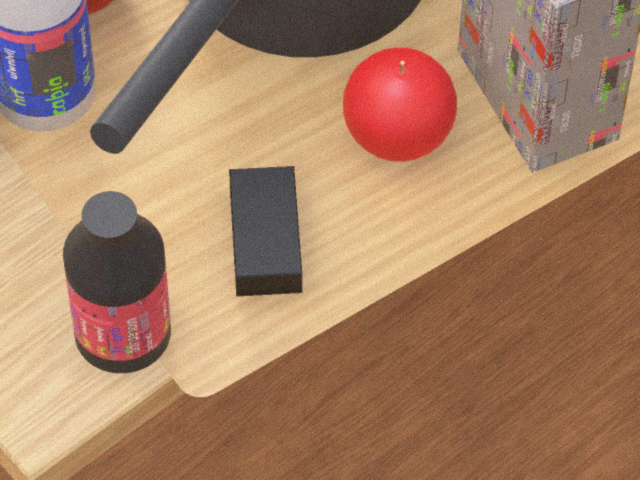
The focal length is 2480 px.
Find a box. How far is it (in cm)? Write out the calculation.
Position in the image: (265, 231)
Opposite edges: (262, 167), (269, 294)
Size in pixels = sqrt((269 - 262)^2 + (294 - 167)^2) = 127 px
True size: about 7.9 cm
Depth = focal length * true size / size in pixels = 2480 * 7.9 / 127 = 154.3 cm
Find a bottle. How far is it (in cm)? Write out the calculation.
Position in the image: (117, 285)
Opposite edges: (67, 286), (166, 277)
Size in pixels = sqrt((166 - 67)^2 + (286 - 277)^2) = 99 px
True size: about 5.4 cm
Depth = focal length * true size / size in pixels = 2480 * 5.4 / 99 = 135.3 cm
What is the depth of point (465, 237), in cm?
147.4
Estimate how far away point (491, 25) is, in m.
1.47
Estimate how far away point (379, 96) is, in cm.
145.7
